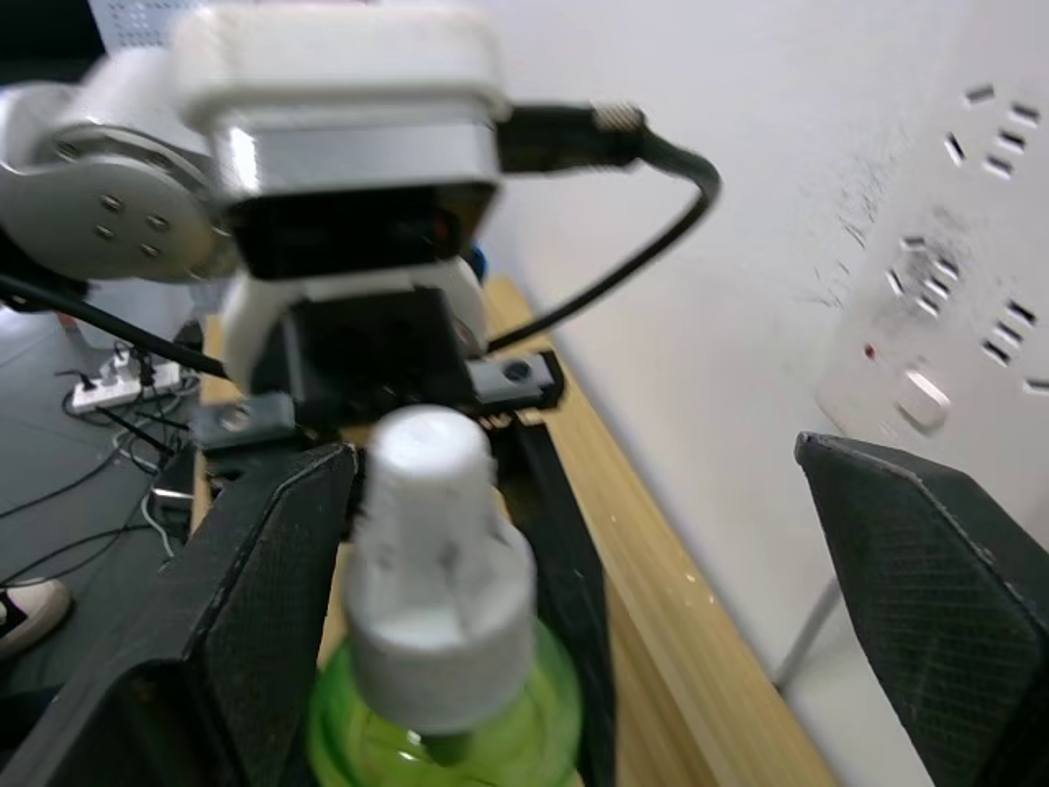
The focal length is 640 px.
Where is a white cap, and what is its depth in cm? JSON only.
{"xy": [438, 589], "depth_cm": 9.2}
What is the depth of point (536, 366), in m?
0.152
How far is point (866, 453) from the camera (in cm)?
8.8
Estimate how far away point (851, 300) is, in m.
0.245
